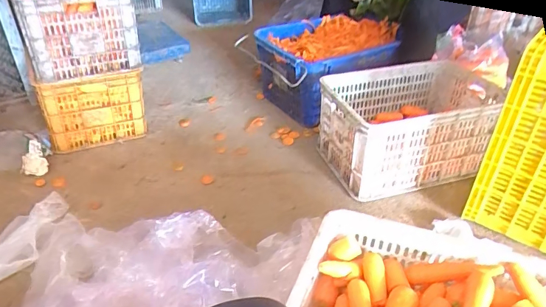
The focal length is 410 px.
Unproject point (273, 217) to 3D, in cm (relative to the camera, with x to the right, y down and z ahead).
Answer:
(0.1, 19.3, 125.1)

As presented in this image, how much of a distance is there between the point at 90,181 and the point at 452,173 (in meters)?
1.220

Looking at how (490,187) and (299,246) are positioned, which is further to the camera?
(490,187)

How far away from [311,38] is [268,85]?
0.282 meters

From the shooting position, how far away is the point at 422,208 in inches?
48.92

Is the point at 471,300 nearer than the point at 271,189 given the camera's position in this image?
Yes

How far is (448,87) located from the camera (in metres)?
1.491

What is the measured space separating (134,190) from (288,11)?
4.515 ft

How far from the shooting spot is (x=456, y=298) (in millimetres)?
735

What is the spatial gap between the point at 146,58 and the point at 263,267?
159.6cm

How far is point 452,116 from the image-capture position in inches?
47.89

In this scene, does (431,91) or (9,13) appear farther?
(9,13)

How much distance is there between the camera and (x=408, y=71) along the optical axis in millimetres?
1476

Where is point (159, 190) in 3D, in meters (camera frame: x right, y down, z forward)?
(-0.370, 0.121, 1.340)

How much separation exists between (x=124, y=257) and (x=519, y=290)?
2.676 feet

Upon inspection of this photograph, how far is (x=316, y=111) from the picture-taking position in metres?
1.578

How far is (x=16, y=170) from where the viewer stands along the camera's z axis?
4.605 ft

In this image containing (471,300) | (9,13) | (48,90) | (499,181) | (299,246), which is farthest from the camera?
(9,13)

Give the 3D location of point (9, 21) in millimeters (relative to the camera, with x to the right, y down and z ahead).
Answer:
(-1135, -568, 1782)

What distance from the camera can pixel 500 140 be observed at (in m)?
1.028

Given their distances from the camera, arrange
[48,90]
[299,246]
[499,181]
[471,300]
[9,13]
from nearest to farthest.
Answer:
[471,300] → [299,246] → [499,181] → [48,90] → [9,13]

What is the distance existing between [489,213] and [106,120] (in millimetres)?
1301

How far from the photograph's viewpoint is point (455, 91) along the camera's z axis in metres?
1.472
